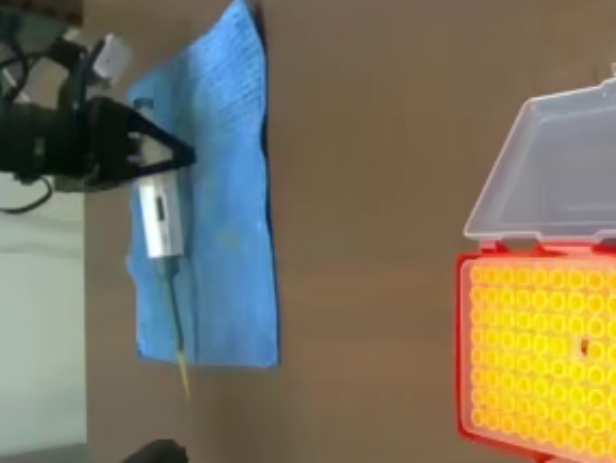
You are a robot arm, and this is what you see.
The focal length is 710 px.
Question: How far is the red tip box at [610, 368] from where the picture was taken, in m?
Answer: Approximately 0.25 metres.

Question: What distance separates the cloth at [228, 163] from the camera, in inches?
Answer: Approximately 25 inches.

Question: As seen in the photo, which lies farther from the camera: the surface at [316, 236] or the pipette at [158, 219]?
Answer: The pipette at [158, 219].

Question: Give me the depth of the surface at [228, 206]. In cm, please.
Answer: Approximately 64 centimetres.

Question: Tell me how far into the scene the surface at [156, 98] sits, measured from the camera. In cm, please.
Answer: Approximately 78 centimetres.

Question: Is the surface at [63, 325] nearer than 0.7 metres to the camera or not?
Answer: Nope.

